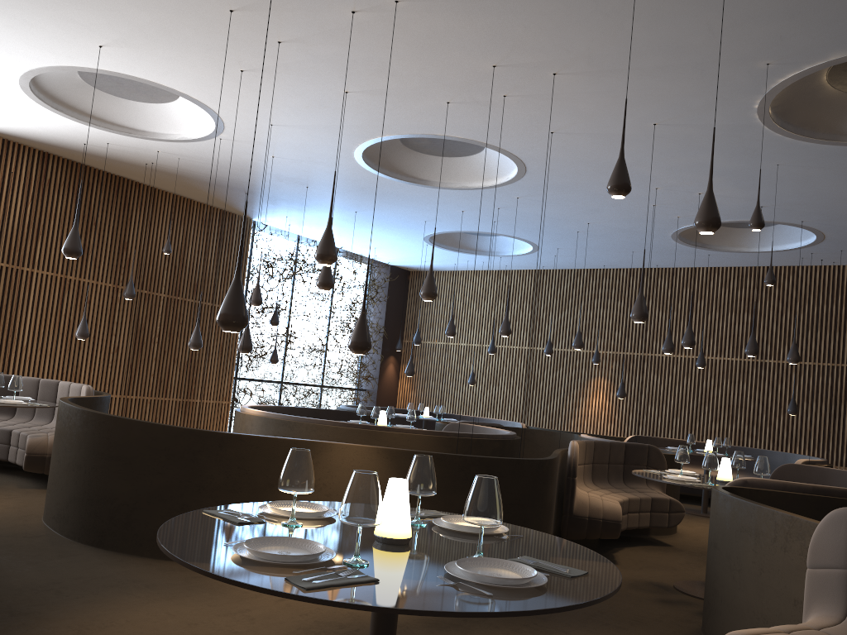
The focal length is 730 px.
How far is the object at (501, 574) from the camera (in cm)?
235.5
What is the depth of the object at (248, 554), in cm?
236.4
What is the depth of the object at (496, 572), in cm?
235.6
